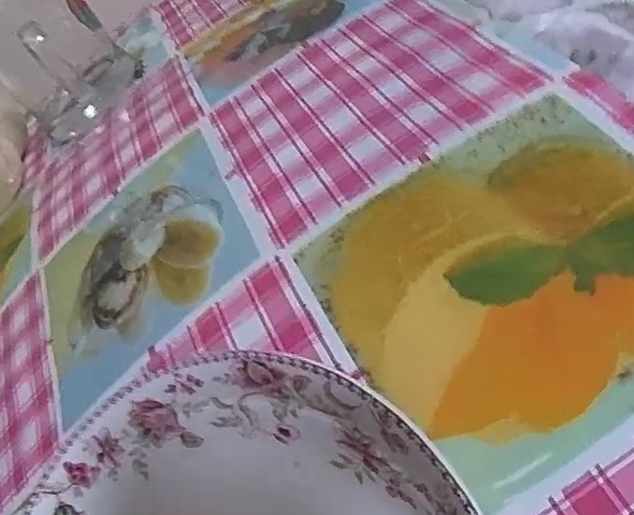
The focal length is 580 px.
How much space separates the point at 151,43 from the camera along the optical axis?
1.422 feet

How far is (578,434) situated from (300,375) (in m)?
0.07

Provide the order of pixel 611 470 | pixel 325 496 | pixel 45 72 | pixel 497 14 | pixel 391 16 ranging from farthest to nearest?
pixel 45 72, pixel 391 16, pixel 497 14, pixel 325 496, pixel 611 470

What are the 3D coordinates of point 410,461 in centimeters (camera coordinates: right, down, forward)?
(2.1, 4.7, 12.5)

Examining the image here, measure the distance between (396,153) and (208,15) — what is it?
268 mm

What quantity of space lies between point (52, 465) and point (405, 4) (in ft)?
0.87

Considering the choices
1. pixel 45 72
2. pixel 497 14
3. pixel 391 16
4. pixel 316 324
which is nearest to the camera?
pixel 316 324

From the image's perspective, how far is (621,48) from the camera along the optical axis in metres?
0.20

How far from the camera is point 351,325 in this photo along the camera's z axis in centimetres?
17.9

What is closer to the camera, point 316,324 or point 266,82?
point 316,324

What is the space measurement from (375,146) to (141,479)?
0.482 ft

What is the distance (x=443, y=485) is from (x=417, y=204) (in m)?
0.11

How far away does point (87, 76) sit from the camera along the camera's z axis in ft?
1.23

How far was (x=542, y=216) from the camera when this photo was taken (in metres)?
0.17

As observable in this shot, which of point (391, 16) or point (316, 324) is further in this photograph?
point (391, 16)

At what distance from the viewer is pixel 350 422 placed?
5.52 inches

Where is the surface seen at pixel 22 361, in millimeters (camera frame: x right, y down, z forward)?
(-156, 41, 270)

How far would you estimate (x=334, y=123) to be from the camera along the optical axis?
0.802ft

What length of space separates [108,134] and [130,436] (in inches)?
9.54

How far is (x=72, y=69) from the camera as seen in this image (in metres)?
0.36

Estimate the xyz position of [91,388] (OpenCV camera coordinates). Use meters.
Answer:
(-0.098, 0.048, 0.228)

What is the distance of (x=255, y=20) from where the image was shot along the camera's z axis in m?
0.35

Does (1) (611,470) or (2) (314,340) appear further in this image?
(2) (314,340)
